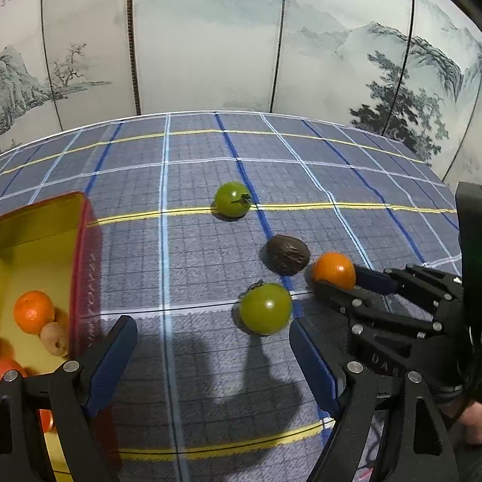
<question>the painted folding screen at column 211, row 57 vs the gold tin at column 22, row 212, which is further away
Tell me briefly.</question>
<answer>The painted folding screen is more distant.</answer>
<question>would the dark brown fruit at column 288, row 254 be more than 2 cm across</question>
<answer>Yes.</answer>
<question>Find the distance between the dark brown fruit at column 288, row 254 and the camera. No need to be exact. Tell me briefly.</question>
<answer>18 cm or so.</answer>
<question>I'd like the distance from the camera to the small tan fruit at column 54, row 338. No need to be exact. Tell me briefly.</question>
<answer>I'd say 13 cm.</answer>
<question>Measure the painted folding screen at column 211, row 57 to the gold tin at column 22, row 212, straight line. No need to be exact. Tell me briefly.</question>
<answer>It's about 76 cm.</answer>
